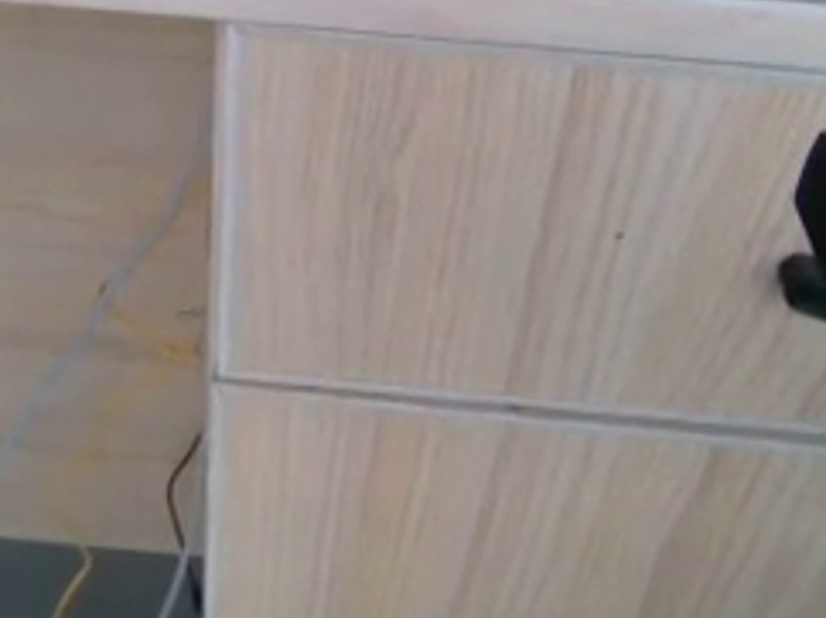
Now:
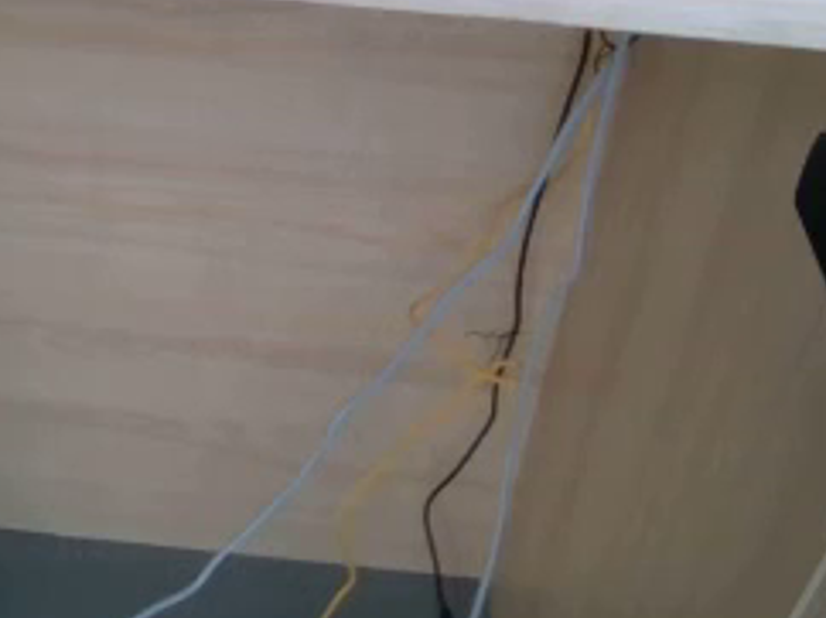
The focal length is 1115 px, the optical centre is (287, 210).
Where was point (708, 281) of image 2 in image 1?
hidden
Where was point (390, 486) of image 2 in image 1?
[128, 470]
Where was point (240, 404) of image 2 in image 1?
out of view
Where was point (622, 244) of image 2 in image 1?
hidden
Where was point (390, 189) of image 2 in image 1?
[71, 168]
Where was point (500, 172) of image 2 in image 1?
[173, 151]
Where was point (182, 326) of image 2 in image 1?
out of view
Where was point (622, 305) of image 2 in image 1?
hidden
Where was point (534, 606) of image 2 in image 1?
hidden
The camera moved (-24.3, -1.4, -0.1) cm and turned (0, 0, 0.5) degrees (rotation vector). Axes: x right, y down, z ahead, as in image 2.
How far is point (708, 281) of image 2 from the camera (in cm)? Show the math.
Same point in image 1: hidden, so can't triangulate
Depth ≈ 56.9 cm
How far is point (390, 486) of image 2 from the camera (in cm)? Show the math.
Same point in image 1: (128, 470)
Lens distortion: small
With the camera's turn undone = (128, 470) rotated by (0, 0, -0.5) degrees = (130, 471)
Parallax in x = 130 − 390 = -260 px
Pixels from centre = 130 − 287 = -157 px
Depth = (focal length × move right − pixels from centre × move ahead) / parallax = (1115 × (-24.3) − (-157) × (-0.1)) / (-260) = (-27094.5 − 15.7) / (-260) = -27110.2 / (-260) = 104.3 cm
